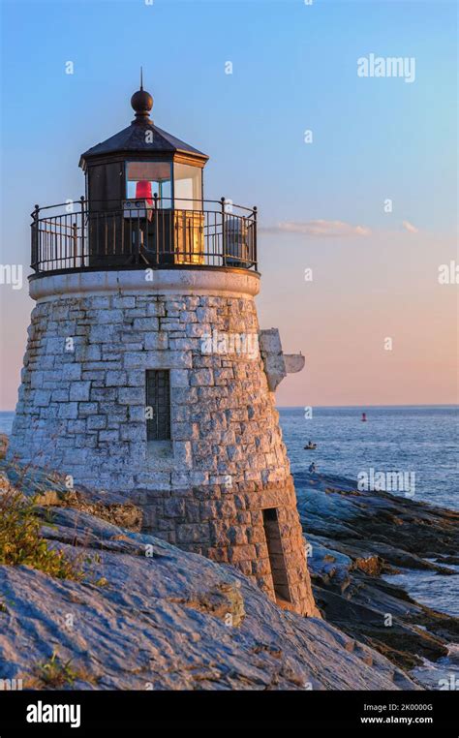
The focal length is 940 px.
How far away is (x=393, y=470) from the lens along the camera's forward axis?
6869 centimetres

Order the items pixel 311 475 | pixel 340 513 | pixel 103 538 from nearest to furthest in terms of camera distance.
1. pixel 103 538
2. pixel 340 513
3. pixel 311 475

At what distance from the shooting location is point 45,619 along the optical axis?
227 inches

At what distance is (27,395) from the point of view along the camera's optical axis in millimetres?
14156

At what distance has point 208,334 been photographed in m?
13.3

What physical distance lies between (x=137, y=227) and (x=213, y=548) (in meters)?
4.74

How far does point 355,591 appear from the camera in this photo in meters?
22.2

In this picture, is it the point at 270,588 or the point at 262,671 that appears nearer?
the point at 262,671

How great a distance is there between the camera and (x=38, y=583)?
623 centimetres

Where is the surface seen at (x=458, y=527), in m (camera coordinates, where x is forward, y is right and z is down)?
(37.75, 9.23, 6.38)

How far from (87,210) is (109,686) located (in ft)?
31.6

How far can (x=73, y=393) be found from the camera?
13102 millimetres

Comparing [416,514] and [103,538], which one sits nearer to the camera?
[103,538]

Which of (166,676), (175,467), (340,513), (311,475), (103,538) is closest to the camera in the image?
(166,676)

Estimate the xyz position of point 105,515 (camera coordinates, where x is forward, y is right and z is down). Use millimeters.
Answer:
(9305, -1236, 1457)

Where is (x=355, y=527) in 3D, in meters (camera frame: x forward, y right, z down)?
(34.84, 4.70, 5.89)

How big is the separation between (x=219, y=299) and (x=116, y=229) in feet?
6.06

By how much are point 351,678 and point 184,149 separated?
830 centimetres

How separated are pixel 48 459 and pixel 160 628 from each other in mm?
7138

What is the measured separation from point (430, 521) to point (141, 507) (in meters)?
26.9

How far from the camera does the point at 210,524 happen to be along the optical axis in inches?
506

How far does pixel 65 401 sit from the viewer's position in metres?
13.2

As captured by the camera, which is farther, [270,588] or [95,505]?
[270,588]
